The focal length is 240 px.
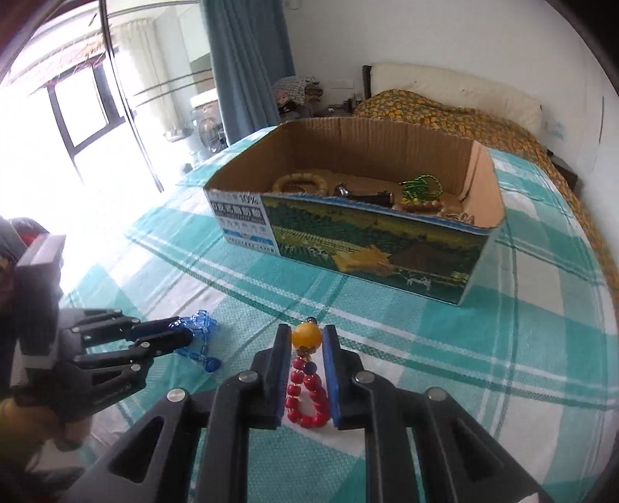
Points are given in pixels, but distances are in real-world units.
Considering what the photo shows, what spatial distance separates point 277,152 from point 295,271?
20.7 centimetres

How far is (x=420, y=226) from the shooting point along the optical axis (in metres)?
0.144

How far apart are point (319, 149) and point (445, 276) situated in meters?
0.276

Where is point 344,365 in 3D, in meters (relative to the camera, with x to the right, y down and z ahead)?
(0.015, 0.037, 0.084)

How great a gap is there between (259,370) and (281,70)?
109.39 inches

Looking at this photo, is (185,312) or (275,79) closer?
(185,312)

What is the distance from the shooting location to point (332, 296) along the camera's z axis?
21.1cm

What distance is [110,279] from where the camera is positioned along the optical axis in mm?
286

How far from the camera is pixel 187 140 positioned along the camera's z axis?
2.336 m

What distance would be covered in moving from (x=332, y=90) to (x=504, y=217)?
258.0 centimetres

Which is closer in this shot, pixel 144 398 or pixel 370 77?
pixel 144 398

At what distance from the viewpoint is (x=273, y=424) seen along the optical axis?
6.3 cm

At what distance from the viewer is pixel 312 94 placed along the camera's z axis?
1.917 m

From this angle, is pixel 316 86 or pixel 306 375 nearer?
pixel 306 375

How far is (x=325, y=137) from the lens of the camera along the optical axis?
320 mm

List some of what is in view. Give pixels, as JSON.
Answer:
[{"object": "red bead bracelet", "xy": [308, 399]}]

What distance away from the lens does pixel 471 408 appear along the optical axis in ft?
0.390

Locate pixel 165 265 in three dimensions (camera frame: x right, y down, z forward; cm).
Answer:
(-18.9, -0.3, 28.2)
